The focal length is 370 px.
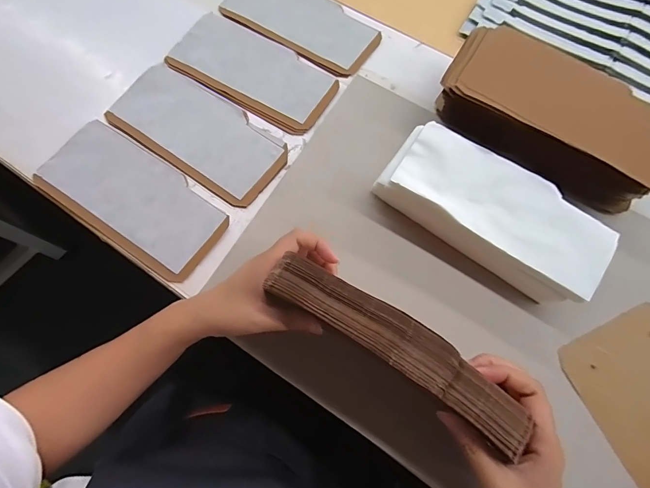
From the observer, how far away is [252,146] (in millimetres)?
442

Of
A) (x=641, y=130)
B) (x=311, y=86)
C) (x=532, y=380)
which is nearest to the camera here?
(x=532, y=380)

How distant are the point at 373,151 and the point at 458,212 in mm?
130

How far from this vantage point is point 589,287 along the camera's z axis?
1.217 ft

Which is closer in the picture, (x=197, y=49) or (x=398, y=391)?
(x=398, y=391)

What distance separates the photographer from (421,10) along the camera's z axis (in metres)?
0.538

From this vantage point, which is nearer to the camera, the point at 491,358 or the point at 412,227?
the point at 491,358

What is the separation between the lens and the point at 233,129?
0.449m

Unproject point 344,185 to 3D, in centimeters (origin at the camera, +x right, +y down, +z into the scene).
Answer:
(2.2, -7.1, 43.9)

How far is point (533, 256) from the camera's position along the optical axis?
1.253ft

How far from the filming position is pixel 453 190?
391 mm

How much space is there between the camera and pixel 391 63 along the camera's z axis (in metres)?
0.494

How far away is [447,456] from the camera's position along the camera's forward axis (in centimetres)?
35.2

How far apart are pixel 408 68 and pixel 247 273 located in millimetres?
356

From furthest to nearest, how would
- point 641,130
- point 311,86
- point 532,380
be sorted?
point 311,86
point 641,130
point 532,380

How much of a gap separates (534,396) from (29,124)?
0.595 m

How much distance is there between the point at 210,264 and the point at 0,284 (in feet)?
2.988

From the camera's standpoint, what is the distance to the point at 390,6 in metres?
0.539

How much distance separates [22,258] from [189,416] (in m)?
0.824

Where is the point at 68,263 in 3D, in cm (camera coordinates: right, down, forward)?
(-78.0, 5.7, 107.4)

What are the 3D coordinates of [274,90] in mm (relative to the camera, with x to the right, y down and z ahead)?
(-67, -203, 471)

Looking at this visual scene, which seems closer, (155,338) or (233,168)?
(155,338)

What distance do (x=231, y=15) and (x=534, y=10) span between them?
42.7 cm
